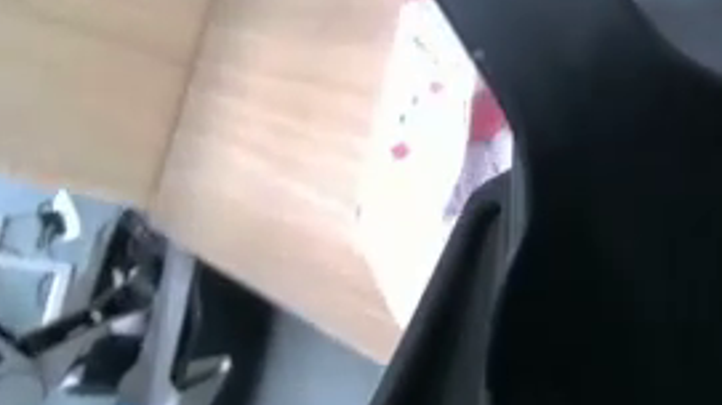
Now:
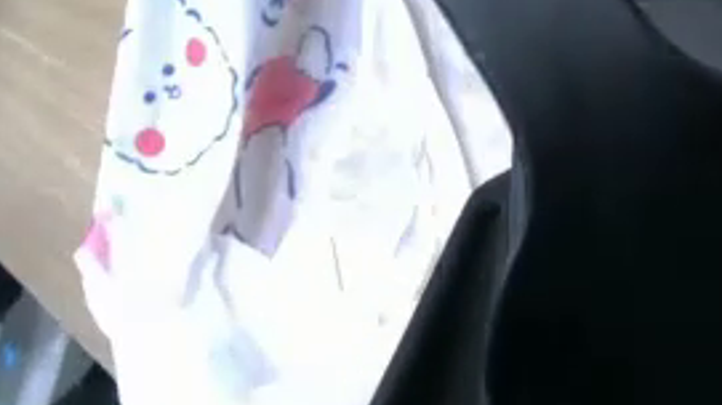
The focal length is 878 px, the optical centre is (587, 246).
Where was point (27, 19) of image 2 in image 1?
[249, 89]
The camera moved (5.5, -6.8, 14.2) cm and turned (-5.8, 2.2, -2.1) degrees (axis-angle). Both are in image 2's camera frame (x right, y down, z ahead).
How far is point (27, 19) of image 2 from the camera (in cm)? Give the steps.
Match in image 1: (249, 89)
Lens distortion: small
Corrected for the turn = (249, 89) rotated by (5.8, -2.2, 2.1) degrees = (209, -22)
Parallax in x = 209 - 27 = 182 px
Pixels from centre = 209 - 587 = -378 px
Depth = (focal length × move right - pixels from centre × move ahead) / parallax = (878 × 5.5 - (-378) × 14.2) / 182 = (4829 - (-5367.6)) / 182 = 10196.6 / 182 = 56.0 cm
